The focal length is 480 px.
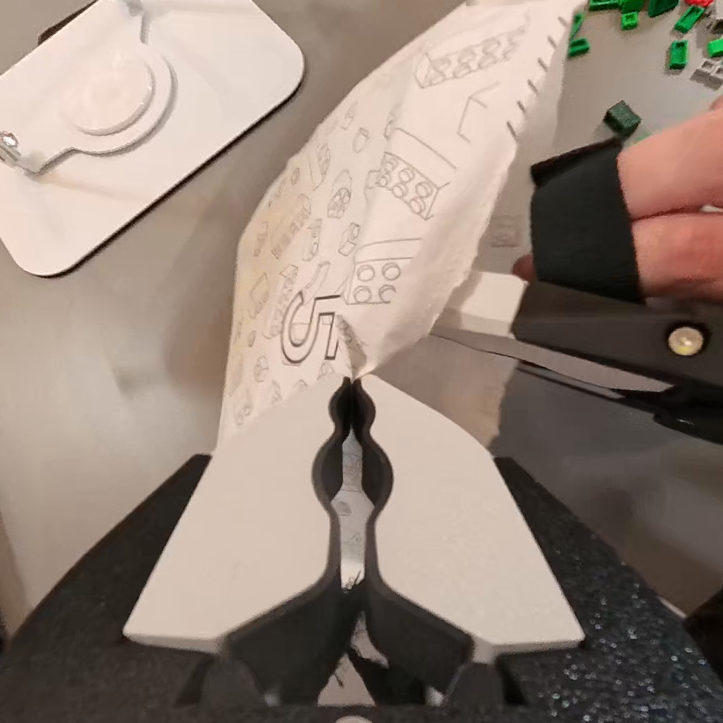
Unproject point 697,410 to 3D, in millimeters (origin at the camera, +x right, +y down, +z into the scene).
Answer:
(89, 14, 129)

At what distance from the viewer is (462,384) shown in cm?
16.3

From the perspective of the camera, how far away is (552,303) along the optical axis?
124 mm

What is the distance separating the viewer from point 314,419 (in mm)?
106

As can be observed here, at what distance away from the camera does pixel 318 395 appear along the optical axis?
11.4 centimetres

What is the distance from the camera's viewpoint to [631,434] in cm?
23.2

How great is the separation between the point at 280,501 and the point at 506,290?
8.3 cm

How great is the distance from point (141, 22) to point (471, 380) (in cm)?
35.8

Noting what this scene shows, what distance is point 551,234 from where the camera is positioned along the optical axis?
13.0 centimetres

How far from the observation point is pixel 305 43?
0.337 metres

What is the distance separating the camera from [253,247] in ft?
0.645

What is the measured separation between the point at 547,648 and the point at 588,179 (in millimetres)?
112

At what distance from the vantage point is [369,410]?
0.366ft

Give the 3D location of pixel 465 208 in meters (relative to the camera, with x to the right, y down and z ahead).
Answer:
(0.027, -0.038, 0.130)

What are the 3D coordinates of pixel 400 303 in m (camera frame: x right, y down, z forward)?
(0.011, -0.015, 0.133)
